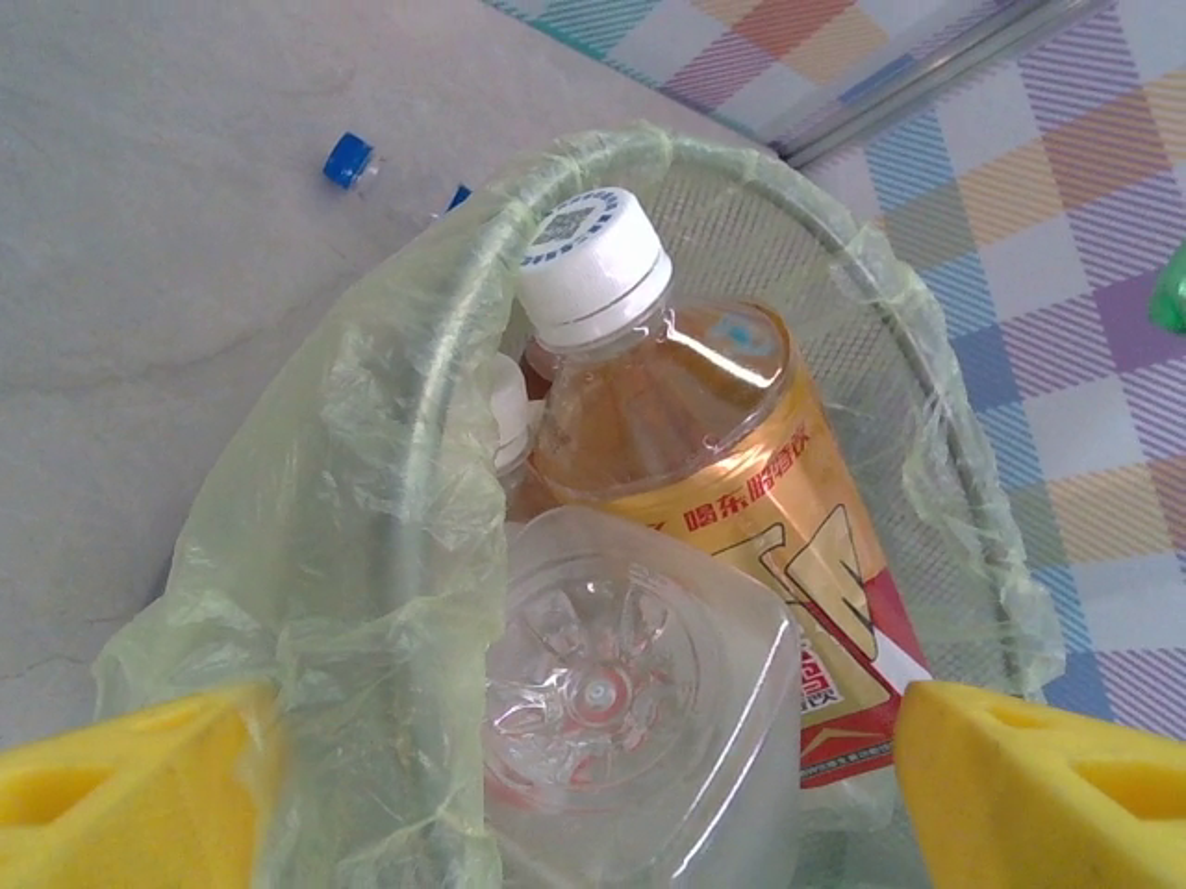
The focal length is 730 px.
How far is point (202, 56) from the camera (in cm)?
41.1
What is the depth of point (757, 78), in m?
0.790
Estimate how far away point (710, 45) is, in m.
0.724
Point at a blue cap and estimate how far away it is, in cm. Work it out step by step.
Pixel: (353, 152)
Opposite edges: (334, 180), (362, 139)
Span in pixels = √((362 - 334)² + (180 - 139)²) = 50 px
Physical span ≈ 3.0 cm
Distance from the camera = focal length × physical span / span in pixels = 730 × 3.0 / 50 = 43.8 cm
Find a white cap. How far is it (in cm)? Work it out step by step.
Pixel: (595, 263)
Opposite edges: (522, 299), (657, 235)
Span in pixels = √((657 - 522)² + (299 - 235)²) = 149 px
Physical span ≈ 2.9 cm
Distance from the camera = focal length × physical span / span in pixels = 730 × 2.9 / 149 = 14.2 cm
